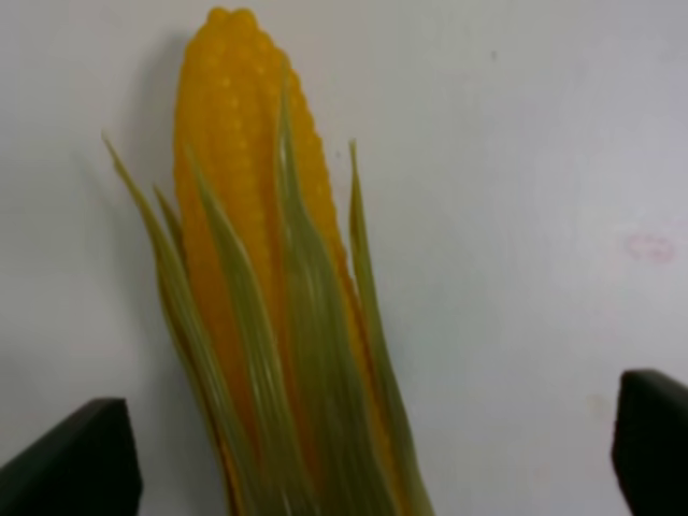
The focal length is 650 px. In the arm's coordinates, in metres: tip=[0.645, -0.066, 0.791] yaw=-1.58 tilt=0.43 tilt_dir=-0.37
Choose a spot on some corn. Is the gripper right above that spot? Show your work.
Corn: pixel (273, 312)
Spot straight below the gripper: (354, 403)
Error right in the image ≈ -0.017 m
Error up in the image ≈ 0.019 m
Image right, in the arm's axes = (cos(yaw), sin(yaw)) = (cos(-1.58), sin(-1.58)) = (-0.009, -1.000)
Image up, in the arm's axes = (-sin(yaw), cos(yaw)) = (1.000, -0.009)
Move = error right × image right + error up × image up = -0.017 × (-0.009, -1.000) + 0.019 × (1.000, -0.009) = (0.019, 0.017) m
Goal = tip + move = (0.645, -0.066) + (0.019, 0.017) = (0.664, -0.049) m
Distance to move = √(0.019² + 0.017²) = 0.025 m
Lined up (within 0.02 m)? 0.025 ≥ 0.02, so no
